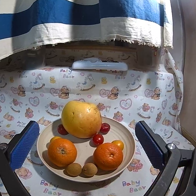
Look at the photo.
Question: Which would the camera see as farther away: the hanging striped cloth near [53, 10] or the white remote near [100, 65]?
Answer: It would be the white remote.

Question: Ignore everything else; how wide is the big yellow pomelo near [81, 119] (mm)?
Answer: That'd be about 85 mm.

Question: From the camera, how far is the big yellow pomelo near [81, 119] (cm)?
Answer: I'd estimate 21.3 cm.

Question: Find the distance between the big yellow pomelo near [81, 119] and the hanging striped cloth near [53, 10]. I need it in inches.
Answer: My estimate is 9.2 in.

